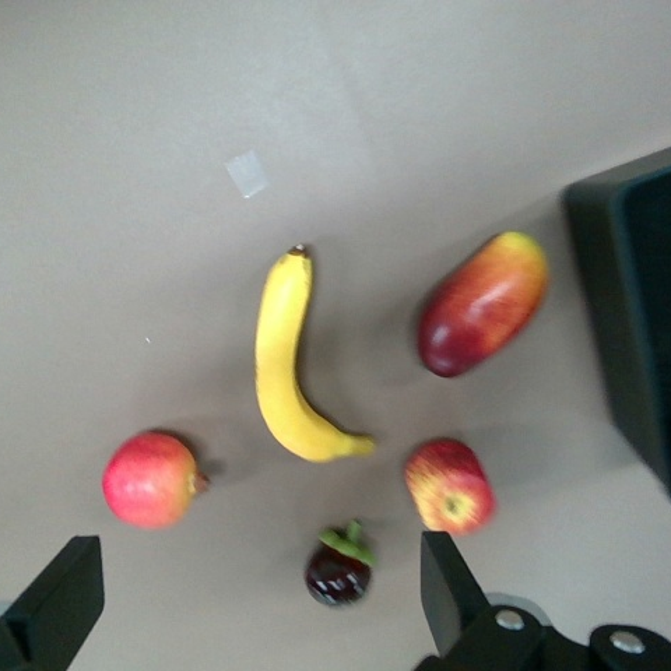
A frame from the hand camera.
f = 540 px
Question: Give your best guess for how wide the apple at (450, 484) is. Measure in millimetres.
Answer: 61 millimetres

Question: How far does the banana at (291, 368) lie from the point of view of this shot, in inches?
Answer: 17.3 inches

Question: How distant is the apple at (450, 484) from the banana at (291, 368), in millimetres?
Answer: 156 millimetres

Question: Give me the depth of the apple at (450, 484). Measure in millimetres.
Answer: 426 millimetres

